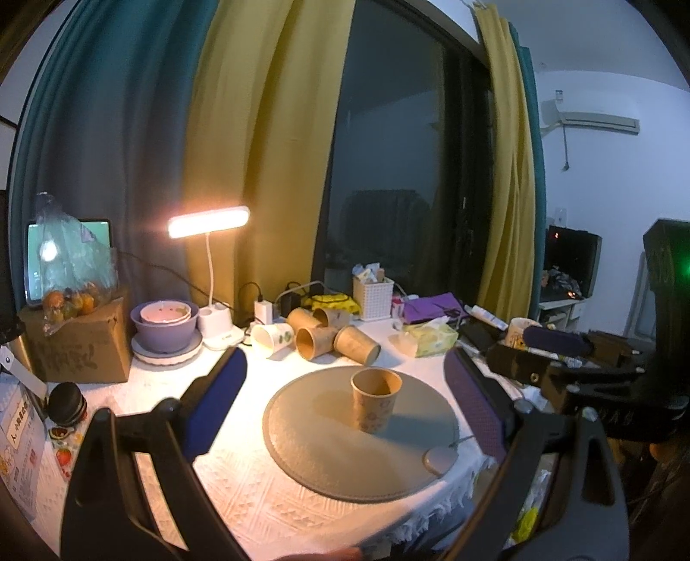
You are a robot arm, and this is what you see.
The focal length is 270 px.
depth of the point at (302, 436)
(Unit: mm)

Estimated at 337 millimeters.

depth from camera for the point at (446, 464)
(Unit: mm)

274 millimeters or so.

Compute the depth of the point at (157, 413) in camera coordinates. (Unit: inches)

The camera is 2.6 inches from the point at (157, 413).

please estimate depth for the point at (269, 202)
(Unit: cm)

It's roughly 61.2 centimeters from the lens.

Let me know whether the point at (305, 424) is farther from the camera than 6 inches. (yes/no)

yes

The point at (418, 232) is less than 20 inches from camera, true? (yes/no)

no

